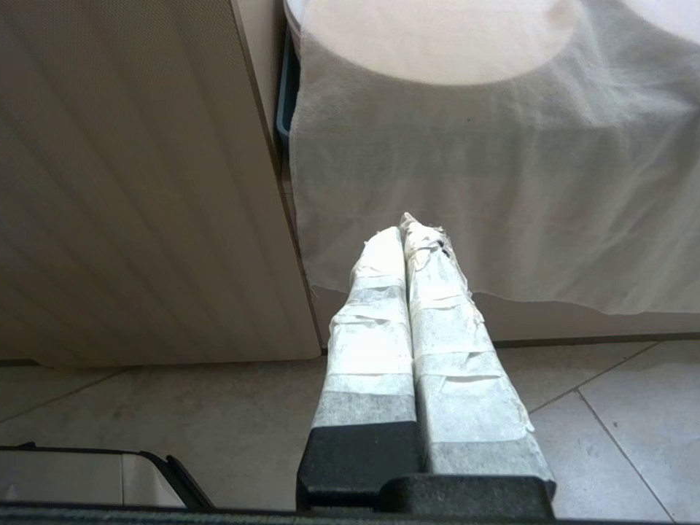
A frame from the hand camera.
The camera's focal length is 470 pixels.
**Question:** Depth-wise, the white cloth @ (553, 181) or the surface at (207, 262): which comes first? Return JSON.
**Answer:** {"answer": "white cloth @ (553, 181)"}

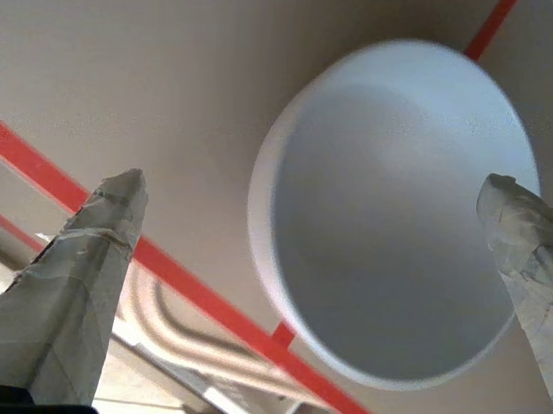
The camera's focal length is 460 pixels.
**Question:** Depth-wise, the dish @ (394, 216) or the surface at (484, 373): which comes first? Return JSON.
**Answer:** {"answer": "dish @ (394, 216)"}

